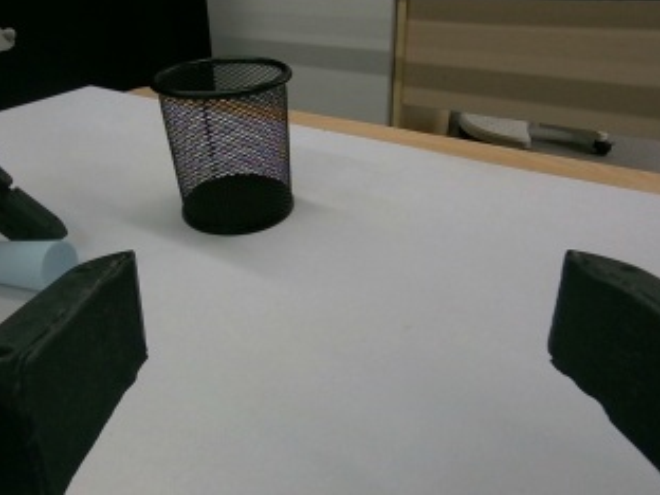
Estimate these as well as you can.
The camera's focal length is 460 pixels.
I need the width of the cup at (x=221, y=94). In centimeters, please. roughly 7.7 centimeters
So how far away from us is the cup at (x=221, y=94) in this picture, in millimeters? roughly 262 millimeters
